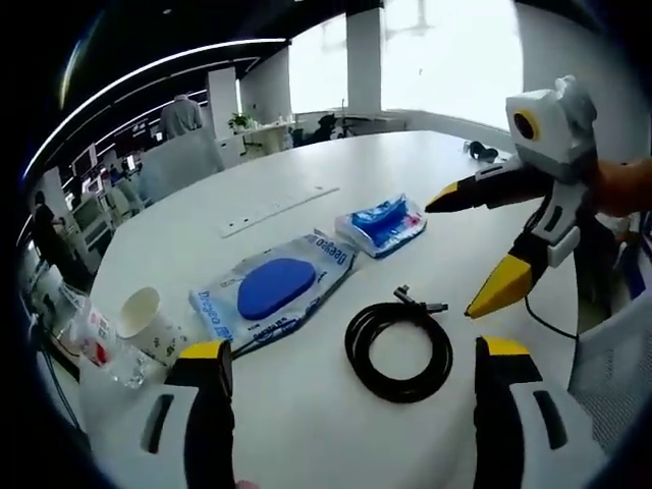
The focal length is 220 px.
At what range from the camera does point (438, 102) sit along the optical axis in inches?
71.08

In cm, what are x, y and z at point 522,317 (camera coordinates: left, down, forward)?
(-23.0, 8.6, 20.2)

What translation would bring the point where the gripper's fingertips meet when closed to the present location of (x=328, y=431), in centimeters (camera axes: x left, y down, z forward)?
(1.2, 10.2, 1.1)

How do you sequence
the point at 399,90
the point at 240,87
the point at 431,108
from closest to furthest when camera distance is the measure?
1. the point at 431,108
2. the point at 399,90
3. the point at 240,87

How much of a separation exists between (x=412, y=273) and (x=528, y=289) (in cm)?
18.2

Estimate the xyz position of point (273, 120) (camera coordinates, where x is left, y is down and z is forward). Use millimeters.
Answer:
(1705, -3068, 4196)

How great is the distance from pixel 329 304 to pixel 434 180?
1.602 ft

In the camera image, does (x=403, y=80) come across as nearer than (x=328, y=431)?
No

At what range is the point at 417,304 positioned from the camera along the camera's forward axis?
22.1 cm

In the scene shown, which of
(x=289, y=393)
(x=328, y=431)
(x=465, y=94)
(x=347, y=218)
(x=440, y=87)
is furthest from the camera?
(x=440, y=87)

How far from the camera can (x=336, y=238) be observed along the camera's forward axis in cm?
35.0

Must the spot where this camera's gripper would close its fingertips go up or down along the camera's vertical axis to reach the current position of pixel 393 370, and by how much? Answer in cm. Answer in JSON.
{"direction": "down", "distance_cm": 6.3}

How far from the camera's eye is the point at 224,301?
237 mm

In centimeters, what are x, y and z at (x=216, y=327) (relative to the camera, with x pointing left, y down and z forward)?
(14.6, 8.6, 20.0)

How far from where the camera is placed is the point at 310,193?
1.636ft

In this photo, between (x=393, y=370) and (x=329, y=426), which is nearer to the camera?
(x=329, y=426)

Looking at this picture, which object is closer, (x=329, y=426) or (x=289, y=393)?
(x=329, y=426)

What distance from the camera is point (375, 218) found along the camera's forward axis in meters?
0.336

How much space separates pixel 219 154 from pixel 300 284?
1.115 m

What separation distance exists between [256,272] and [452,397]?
0.902ft

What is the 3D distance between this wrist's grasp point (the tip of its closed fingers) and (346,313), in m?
0.114

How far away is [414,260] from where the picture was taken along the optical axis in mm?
301

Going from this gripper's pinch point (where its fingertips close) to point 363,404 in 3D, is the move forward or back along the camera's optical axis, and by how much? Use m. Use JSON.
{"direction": "forward", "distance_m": 0.030}

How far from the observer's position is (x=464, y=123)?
1.699m

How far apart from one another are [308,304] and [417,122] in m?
2.574

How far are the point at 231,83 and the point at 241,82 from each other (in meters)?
1.344

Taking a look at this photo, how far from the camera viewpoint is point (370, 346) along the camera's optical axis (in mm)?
202
